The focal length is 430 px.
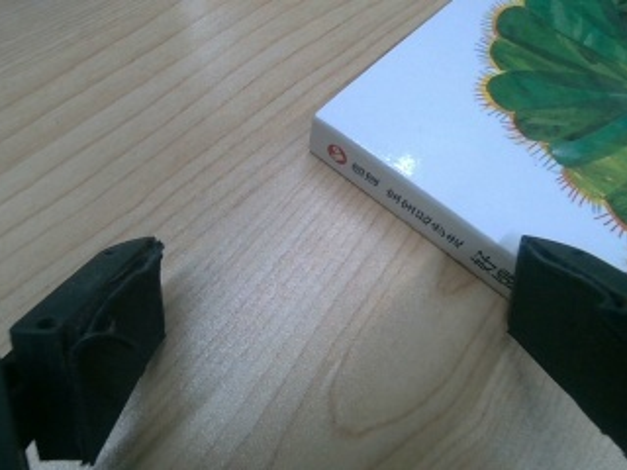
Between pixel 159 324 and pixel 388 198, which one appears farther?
pixel 388 198

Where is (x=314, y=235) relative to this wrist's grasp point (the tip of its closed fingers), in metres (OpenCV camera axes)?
(-0.003, -0.007, 0.003)

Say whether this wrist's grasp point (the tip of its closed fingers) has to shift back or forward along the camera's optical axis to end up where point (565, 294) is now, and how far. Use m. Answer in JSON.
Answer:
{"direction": "back", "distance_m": 0.036}

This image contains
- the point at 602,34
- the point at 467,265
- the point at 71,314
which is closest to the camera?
the point at 71,314

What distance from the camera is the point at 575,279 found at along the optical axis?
7.5 centimetres

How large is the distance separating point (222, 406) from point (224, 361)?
0.010 metres

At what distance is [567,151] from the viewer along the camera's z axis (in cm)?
11.7

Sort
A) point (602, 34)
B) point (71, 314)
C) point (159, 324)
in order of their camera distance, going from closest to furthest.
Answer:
point (71, 314) < point (159, 324) < point (602, 34)

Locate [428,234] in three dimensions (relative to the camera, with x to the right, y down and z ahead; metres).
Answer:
(0.031, 0.000, 0.117)

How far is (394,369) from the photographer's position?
103mm

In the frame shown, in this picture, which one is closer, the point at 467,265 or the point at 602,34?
the point at 467,265

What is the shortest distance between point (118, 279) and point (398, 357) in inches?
2.64

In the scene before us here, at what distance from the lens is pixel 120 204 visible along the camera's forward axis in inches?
4.52

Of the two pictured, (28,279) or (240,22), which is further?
(240,22)

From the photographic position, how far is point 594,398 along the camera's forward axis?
0.241ft

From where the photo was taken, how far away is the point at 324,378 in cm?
10.0

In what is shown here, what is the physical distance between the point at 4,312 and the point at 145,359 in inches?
1.77

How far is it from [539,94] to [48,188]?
14.2 centimetres

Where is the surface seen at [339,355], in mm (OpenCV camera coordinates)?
(6, 29, 103)

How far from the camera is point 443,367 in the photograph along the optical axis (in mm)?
104

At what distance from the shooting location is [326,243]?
0.380 ft

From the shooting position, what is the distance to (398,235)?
119mm

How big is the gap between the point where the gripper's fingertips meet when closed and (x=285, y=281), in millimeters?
12

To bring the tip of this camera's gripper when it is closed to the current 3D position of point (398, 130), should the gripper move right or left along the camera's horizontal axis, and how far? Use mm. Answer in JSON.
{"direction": "right", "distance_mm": 19}

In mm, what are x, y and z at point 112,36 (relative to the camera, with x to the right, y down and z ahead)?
(-69, -68, 142)

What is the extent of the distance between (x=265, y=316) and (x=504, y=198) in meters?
0.067

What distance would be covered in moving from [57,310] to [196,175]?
0.219 feet
